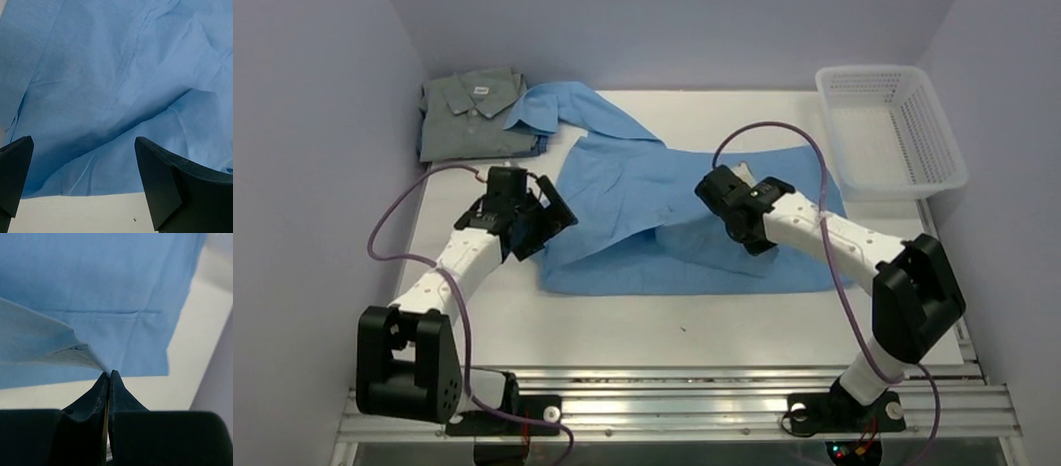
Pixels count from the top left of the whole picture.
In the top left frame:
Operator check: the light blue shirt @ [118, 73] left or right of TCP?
right
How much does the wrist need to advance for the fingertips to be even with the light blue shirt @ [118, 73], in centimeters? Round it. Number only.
11
